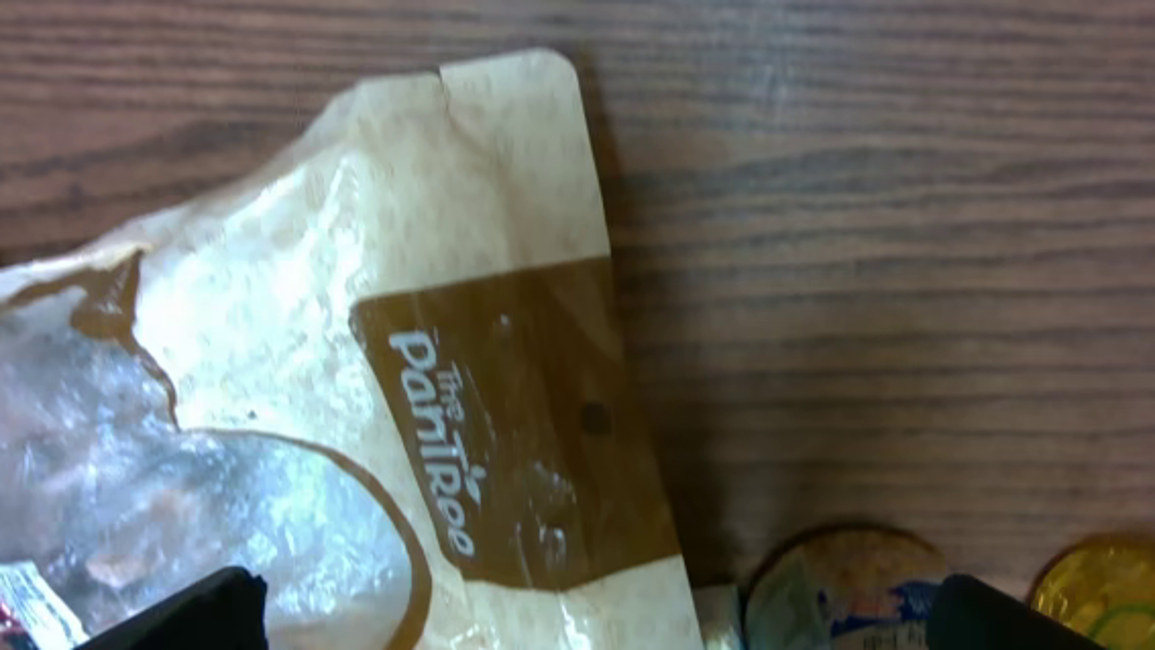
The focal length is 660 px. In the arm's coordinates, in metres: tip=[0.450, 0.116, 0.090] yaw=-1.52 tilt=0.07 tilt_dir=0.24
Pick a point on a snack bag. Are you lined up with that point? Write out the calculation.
Snack bag: pixel (300, 394)
Spot straight below the gripper: (617, 445)
Gap right in the image ≈ -0.073 m
Gap up in the image ≈ 0.006 m
Image right, in the arm's axes = (cos(yaw), sin(yaw)) = (cos(-1.52), sin(-1.52)) = (0.051, -0.999)
Image up, in the arm's axes = (-sin(yaw), cos(yaw)) = (0.999, 0.051)
Move = gap right × image right + gap up × image up = -0.073 × (0.051, -0.999) + 0.006 × (0.999, 0.051) = (0.002, 0.073) m
Goal = tip + move = (0.450, 0.116) + (0.002, 0.073) = (0.452, 0.189) m
Length of the move = √(0.002² + 0.073²) = 0.073 m
Lined up (within 0.02 m)? 0.073 ≥ 0.02, so no
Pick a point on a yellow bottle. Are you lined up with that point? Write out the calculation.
Yellow bottle: pixel (1119, 589)
Spot straight below the gripper: (617, 445)
Gap right in the image ≈ 0.140 m
Gap up in the image ≈ -0.058 m
Image right, in the arm's axes = (cos(yaw), sin(yaw)) = (cos(-1.52), sin(-1.52)) = (0.051, -0.999)
Image up, in the arm's axes = (-sin(yaw), cos(yaw)) = (0.999, 0.051)
Move = gap right × image right + gap up × image up = 0.140 × (0.051, -0.999) + (-0.058) × (0.999, 0.051) = (-0.051, -0.143) m
Goal = tip + move = (0.450, 0.116) + (-0.051, -0.143) = (0.399, -0.027) m
Length of the move = √((-0.051)² + (-0.143)²) = 0.152 m
Lined up (within 0.02 m)? 0.152 ≥ 0.02, so no
